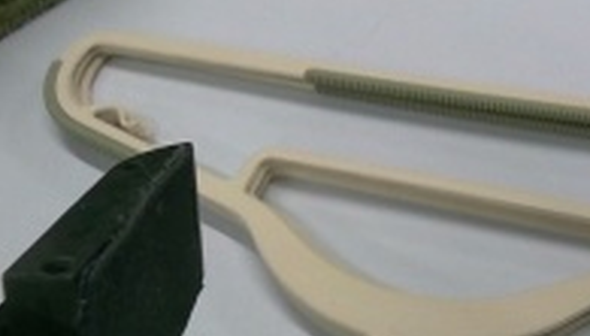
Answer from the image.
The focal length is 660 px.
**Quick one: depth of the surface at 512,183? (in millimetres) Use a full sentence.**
The z-distance from the camera to the surface at 512,183 is 258 millimetres.

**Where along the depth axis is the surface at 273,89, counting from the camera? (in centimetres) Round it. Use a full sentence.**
Measured from the camera, the surface at 273,89 is 32 centimetres away.

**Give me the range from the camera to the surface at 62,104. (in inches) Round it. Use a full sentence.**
The distance from the camera to the surface at 62,104 is 13 inches.

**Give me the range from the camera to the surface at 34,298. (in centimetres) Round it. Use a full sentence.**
Relative to the camera, the surface at 34,298 sits at a depth of 7 centimetres.

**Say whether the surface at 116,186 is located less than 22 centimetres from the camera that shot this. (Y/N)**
Y

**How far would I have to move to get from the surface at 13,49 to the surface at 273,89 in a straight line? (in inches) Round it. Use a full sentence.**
In the real scene, the surface at 13,49 and the surface at 273,89 are separated by 6 inches, point to point.

